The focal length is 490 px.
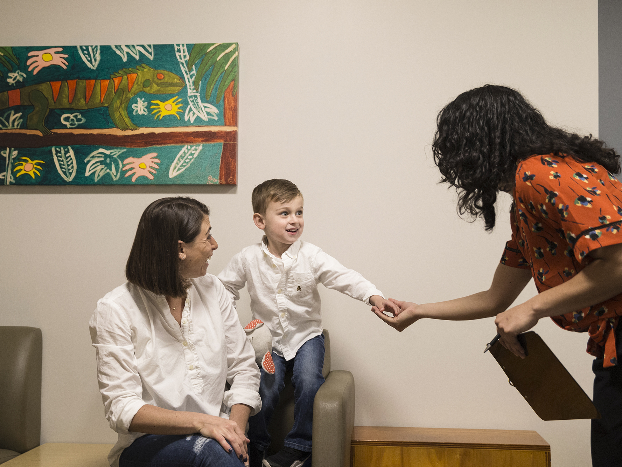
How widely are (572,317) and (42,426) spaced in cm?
277

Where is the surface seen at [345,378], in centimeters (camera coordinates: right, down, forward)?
(16, 67, 226)

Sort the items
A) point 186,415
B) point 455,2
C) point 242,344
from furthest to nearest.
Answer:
point 455,2, point 242,344, point 186,415

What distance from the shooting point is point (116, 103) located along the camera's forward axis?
106 inches

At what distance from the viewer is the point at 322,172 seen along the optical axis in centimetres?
264

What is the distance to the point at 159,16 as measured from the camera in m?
2.74

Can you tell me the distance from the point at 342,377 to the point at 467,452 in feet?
2.21

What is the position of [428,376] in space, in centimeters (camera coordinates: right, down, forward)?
(63, 76, 259)

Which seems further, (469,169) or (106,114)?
(106,114)

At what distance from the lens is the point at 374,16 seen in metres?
2.64

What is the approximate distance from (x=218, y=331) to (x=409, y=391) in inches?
51.2

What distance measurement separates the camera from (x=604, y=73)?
2736mm

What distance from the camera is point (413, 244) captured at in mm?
2606

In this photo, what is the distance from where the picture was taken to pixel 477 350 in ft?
8.44

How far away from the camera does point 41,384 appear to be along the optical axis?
2.75 m

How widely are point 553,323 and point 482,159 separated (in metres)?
1.62

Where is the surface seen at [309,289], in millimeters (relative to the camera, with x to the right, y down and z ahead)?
(-4, 272, 2362)

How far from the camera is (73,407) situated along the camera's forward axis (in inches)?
107

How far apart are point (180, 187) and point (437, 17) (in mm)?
1668

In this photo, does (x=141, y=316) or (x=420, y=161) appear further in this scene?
(x=420, y=161)

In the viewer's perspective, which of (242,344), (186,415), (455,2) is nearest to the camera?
(186,415)

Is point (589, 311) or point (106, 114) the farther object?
point (106, 114)

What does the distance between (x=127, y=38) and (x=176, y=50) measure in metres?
0.32
